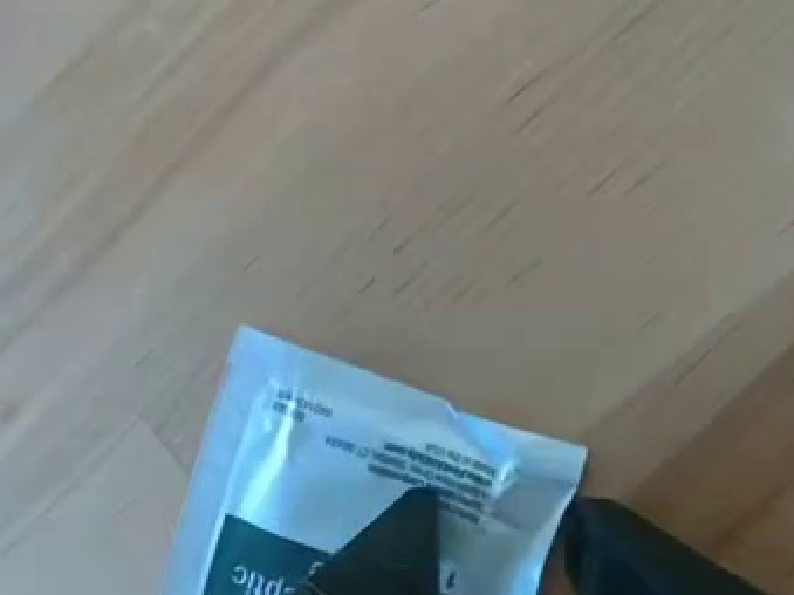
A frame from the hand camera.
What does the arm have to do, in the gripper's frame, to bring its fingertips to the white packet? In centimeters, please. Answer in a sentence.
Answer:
Shift 2.6 cm left, 1.9 cm up and 0.9 cm back.
